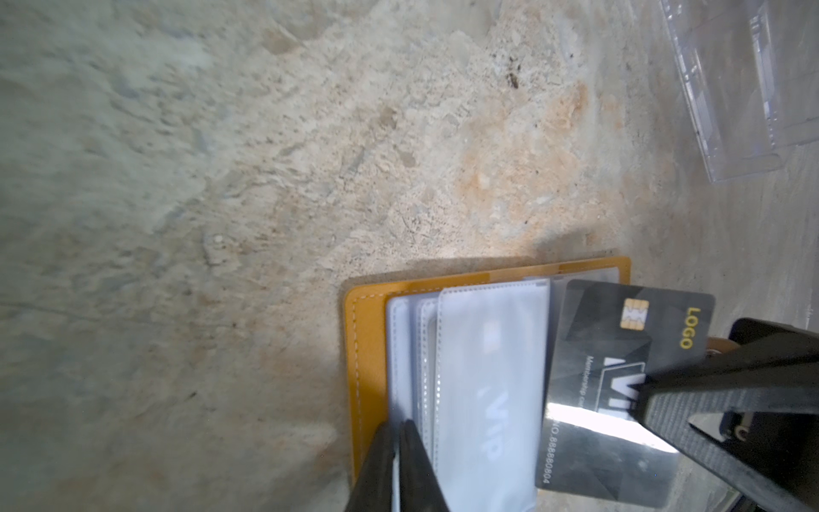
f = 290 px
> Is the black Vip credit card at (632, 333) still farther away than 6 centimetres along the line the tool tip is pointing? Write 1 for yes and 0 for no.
0
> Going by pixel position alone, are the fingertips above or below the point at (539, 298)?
The fingertips appear below the point at (539, 298) in the picture.
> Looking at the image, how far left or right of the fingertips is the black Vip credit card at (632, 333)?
Maybe 3.8 inches right.
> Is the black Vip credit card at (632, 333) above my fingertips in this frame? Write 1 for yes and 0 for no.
1.
